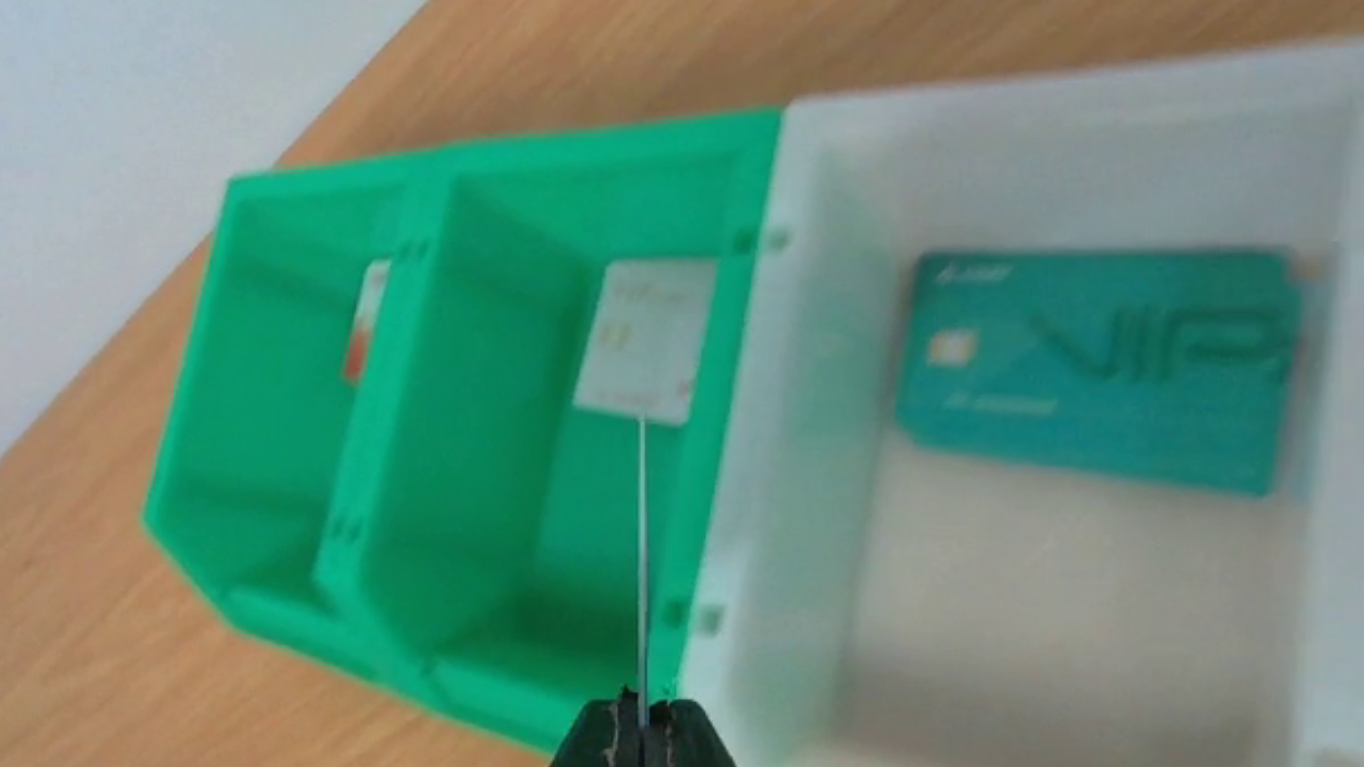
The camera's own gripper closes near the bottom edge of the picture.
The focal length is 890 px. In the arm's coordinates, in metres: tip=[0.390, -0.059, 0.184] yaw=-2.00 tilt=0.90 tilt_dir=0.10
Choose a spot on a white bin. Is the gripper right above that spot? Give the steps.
White bin: pixel (1051, 704)
Going straight down, the gripper lands at: (983, 720)
Offset right in the picture ≈ 0.017 m
Offset up in the picture ≈ 0.003 m
Picture right, in the arm's axes = (cos(yaw), sin(yaw)) = (cos(-2.00), sin(-2.00)) = (-0.416, -0.909)
Picture up, in the arm's axes = (-sin(yaw), cos(yaw)) = (0.909, -0.416)
Move = offset right × picture right + offset up × picture up = 0.017 × (-0.416, -0.909) + 0.003 × (0.909, -0.416) = (-0.004, -0.017) m
Target = tip + move = (0.390, -0.059) + (-0.004, -0.017) = (0.386, -0.076) m
Distance to move = √((-0.004)² + (-0.017)²) = 0.017 m
Lined up (within 0.02 m)? 0.017 < 0.02, so yes
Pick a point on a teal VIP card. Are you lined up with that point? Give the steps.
Teal VIP card: pixel (1110, 362)
Going straight down, the gripper lands at: (983, 720)
Offset right in the picture ≈ 0.042 m
Offset up in the picture ≈ 0.088 m
Picture right, in the arm's axes = (cos(yaw), sin(yaw)) = (cos(-2.00), sin(-2.00)) = (-0.416, -0.909)
Picture up, in the arm's axes = (-sin(yaw), cos(yaw)) = (0.909, -0.416)
Move = offset right × picture right + offset up × picture up = 0.042 × (-0.416, -0.909) + 0.088 × (0.909, -0.416) = (0.063, -0.075) m
Target = tip + move = (0.390, -0.059) + (0.063, -0.075) = (0.453, -0.134) m
Distance to move = √(0.063² + (-0.075)²) = 0.098 m
Lined up (within 0.02 m)? 0.098 ≥ 0.02, so no
